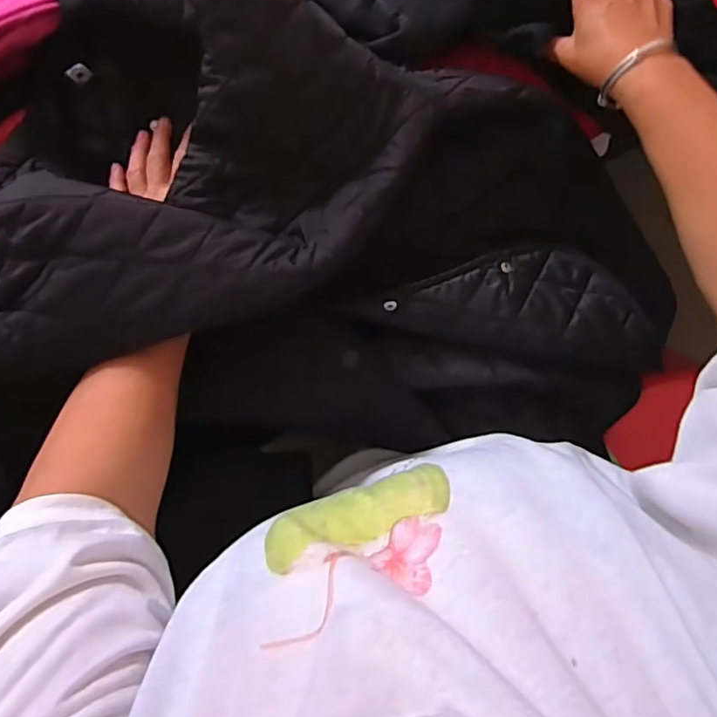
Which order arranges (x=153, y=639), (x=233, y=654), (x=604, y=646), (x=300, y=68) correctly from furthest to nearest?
(x=300, y=68), (x=153, y=639), (x=233, y=654), (x=604, y=646)

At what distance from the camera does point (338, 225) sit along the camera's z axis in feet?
1.372

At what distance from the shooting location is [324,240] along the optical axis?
0.413 m

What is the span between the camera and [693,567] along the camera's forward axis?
22.9 cm

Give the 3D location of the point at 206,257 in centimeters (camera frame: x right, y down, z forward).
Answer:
(-10.6, -7.5, 38.9)

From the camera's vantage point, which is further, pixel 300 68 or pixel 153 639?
pixel 300 68

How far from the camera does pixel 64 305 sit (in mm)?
393

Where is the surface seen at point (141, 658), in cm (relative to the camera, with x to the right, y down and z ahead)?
(-9.8, 13.2, 29.2)

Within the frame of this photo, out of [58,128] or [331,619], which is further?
[58,128]

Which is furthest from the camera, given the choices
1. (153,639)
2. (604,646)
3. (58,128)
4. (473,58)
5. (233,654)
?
(58,128)

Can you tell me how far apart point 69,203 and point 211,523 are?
0.891ft

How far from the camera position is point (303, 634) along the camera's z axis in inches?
10.56

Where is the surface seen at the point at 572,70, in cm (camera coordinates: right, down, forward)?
(17.3, -23.4, 40.3)

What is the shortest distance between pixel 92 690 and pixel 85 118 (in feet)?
1.432

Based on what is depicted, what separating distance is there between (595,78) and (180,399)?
41.5 centimetres

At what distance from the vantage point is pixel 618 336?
1.495 feet

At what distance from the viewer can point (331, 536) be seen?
32.6 cm

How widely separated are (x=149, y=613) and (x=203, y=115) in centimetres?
33.8

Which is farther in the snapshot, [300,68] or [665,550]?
[300,68]

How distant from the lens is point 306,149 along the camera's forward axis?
418mm

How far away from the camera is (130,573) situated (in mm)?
332

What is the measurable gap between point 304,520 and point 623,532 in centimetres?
16.9

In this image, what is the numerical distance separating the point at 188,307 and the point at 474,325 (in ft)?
0.733
